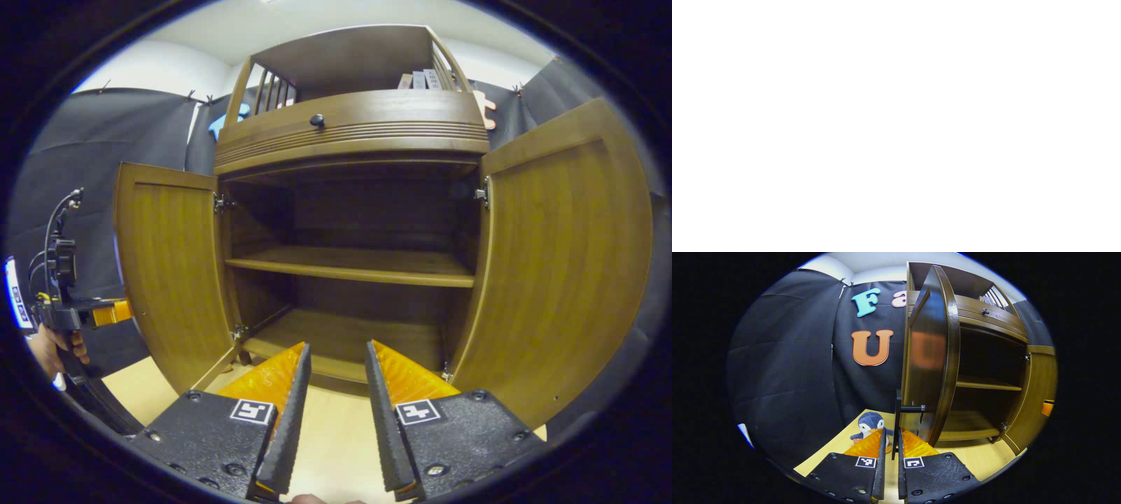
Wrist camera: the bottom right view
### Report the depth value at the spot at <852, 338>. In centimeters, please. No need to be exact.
72 cm.

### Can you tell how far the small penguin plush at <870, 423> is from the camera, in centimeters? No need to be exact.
34 cm.

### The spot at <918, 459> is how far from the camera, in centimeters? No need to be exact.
7 cm.

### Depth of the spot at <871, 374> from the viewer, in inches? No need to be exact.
31 in.

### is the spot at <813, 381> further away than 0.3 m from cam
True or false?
True.

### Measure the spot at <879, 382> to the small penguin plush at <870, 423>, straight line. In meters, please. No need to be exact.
0.47 m.

